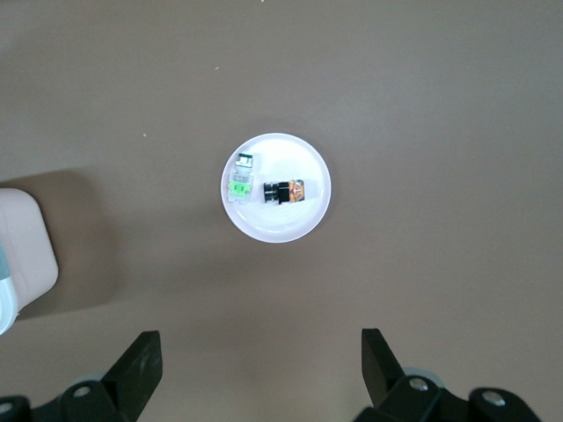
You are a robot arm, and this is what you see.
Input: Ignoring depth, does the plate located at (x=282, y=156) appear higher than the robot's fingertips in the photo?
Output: yes
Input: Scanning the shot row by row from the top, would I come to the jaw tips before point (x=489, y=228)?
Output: no
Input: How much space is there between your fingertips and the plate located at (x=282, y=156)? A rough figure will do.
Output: 44 cm
